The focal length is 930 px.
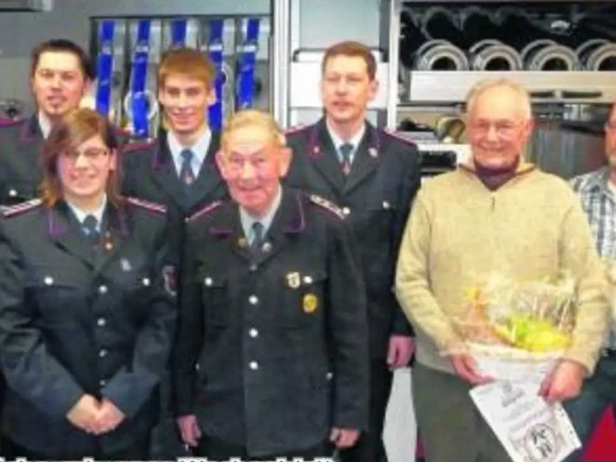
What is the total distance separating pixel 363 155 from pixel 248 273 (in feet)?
1.24

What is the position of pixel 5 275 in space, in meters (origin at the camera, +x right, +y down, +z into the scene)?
(-0.65, 0.09, 1.97)

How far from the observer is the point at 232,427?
2050 mm

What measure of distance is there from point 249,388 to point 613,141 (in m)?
0.96

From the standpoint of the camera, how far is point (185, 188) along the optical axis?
2.05 m

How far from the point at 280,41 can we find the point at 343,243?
0.49 meters

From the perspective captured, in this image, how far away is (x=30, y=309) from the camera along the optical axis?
1973 mm

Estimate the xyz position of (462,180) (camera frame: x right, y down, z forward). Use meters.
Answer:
(0.34, -0.11, 2.06)

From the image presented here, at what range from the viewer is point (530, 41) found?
7.28ft

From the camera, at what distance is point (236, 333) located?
2012 millimetres

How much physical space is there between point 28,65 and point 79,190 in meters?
0.35

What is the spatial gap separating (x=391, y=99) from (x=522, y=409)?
2.48 feet

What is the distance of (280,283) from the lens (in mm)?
2005

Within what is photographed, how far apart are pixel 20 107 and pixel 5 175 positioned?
0.55 ft

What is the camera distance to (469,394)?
2085 millimetres

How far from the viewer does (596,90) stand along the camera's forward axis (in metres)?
2.14

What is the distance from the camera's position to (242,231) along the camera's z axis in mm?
2015

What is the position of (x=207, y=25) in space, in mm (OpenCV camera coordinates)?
(-237, -486, 2178)
